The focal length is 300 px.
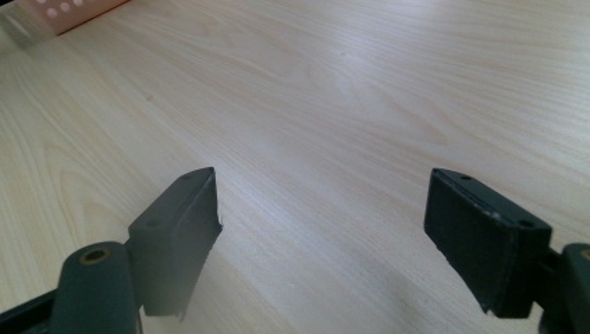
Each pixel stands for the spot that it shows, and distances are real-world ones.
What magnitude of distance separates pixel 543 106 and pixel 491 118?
3.3 cm

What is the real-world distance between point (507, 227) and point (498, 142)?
13.1 cm

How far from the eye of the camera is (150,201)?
182 millimetres

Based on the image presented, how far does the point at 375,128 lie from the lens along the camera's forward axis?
19.2cm

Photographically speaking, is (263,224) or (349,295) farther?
(263,224)

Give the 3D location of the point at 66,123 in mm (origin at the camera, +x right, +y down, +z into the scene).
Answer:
(-184, -35, 242)

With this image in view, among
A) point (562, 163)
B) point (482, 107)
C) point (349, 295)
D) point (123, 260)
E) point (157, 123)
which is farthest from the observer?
point (157, 123)

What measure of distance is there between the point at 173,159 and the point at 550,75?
25.6 centimetres

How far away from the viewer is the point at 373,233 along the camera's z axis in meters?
0.151

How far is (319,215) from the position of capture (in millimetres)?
161

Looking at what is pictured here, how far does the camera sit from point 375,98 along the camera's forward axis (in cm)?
20.9

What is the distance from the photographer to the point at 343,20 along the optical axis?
0.277 meters

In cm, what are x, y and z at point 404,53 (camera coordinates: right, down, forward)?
(8.6, -8.8, 23.5)

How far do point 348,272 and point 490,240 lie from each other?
0.080 m

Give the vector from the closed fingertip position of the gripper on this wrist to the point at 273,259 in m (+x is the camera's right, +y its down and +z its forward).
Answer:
(-0.019, 0.039, 0.037)

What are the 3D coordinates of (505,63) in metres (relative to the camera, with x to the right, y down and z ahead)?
(0.149, -0.073, 0.212)

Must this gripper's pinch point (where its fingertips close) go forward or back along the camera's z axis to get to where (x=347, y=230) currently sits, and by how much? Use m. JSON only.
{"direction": "forward", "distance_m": 0.041}

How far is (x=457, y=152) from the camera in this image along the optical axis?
173 mm

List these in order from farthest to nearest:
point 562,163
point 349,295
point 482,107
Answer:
point 482,107 > point 562,163 > point 349,295

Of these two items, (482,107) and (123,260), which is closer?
(123,260)

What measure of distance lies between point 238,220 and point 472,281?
0.117 meters

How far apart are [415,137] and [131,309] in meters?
0.172

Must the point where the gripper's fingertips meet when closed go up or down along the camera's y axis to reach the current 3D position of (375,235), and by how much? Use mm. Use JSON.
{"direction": "down", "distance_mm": 28}

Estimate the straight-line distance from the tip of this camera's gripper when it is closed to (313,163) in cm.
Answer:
7.0

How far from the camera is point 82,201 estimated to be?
0.622ft

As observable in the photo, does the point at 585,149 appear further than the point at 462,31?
No

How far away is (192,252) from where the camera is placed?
0.257 ft
